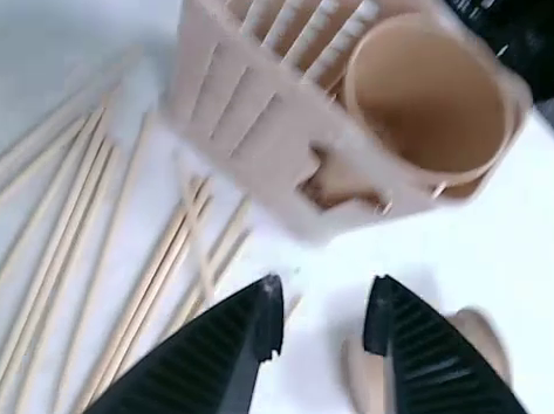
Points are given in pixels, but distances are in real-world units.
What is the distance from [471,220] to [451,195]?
19.0 cm

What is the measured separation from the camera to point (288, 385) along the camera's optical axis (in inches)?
13.40

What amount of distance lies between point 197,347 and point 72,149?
25.9 cm

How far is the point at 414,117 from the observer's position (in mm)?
295

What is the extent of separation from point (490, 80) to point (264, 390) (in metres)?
0.224

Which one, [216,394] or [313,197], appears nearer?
[216,394]

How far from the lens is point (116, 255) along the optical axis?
32.7 centimetres

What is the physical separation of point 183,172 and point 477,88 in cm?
18.8

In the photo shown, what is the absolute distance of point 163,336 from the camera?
0.324m

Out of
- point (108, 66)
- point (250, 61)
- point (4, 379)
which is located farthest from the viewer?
point (108, 66)

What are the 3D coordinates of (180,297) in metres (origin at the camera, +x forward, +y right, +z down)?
(0.332, -0.059, 0.056)

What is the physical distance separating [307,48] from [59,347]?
0.218m

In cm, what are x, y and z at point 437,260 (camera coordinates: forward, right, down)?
(39.4, 12.0, 4.0)

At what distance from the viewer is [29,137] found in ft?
1.075

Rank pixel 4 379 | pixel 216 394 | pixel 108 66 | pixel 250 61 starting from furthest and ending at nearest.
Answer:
1. pixel 108 66
2. pixel 4 379
3. pixel 250 61
4. pixel 216 394

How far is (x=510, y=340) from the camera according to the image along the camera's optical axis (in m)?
0.398

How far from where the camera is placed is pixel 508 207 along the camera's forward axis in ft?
1.387

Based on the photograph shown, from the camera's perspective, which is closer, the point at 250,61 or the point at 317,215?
the point at 250,61

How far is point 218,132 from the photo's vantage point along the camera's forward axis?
31.1 centimetres

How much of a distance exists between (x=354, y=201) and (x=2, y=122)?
21.4 cm

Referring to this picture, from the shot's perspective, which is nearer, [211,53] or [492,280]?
[211,53]

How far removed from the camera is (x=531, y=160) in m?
0.439

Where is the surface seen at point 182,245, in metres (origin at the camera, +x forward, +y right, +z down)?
(0.340, -0.060, 0.024)
